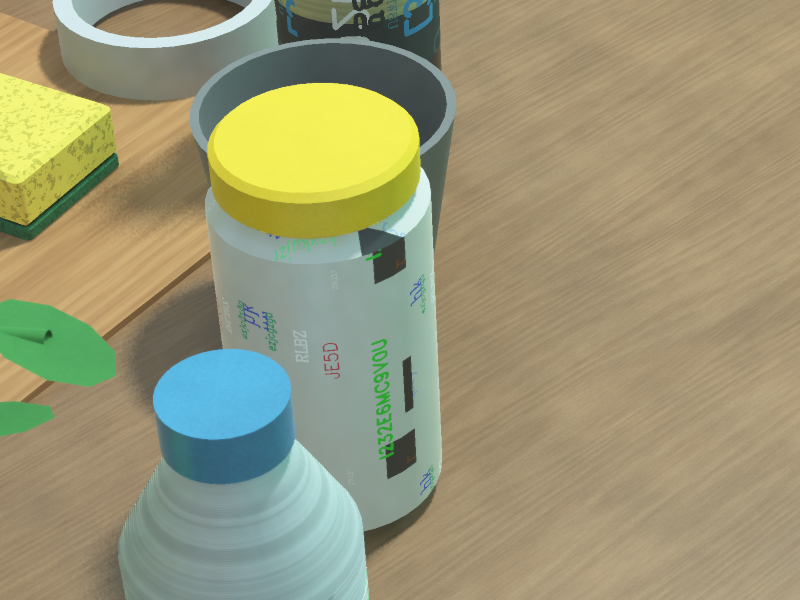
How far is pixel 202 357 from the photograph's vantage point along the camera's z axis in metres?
0.448

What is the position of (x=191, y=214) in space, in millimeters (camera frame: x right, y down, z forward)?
(-76, -31, 736)

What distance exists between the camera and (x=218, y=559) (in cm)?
44.0

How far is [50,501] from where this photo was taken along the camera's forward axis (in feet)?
2.047

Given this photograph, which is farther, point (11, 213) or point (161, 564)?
point (11, 213)

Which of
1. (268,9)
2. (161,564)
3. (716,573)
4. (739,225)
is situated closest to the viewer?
(161,564)

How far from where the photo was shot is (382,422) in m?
0.576

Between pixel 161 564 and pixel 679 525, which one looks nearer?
pixel 161 564

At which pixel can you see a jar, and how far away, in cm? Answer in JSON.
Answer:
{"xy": [334, 279], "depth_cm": 54.0}

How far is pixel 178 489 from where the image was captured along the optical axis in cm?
44.2

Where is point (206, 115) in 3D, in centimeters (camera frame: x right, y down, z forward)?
(-6.2, -5.9, 64.9)

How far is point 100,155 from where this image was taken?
74.8 centimetres

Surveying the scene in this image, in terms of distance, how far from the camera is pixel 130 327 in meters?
0.690

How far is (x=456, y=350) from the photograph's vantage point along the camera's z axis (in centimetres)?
67.3

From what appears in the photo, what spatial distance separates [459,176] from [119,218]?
4.98 inches

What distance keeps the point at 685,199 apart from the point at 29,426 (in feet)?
1.262

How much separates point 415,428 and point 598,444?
7.4 centimetres

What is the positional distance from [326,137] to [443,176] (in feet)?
0.330
